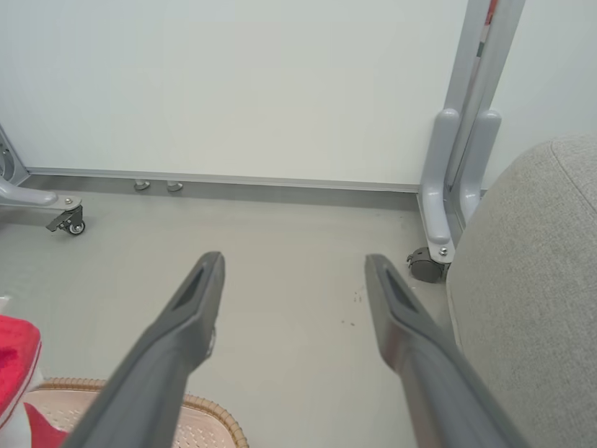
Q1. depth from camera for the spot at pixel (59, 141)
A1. approx. 77.1 centimetres

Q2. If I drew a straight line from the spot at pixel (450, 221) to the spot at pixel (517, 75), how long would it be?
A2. approx. 25.8 centimetres

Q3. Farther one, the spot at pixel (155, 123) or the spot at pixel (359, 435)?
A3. the spot at pixel (155, 123)

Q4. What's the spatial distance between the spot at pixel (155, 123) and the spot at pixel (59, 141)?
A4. approx. 25.6 centimetres

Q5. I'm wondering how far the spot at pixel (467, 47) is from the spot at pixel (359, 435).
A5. approx. 58.9 centimetres

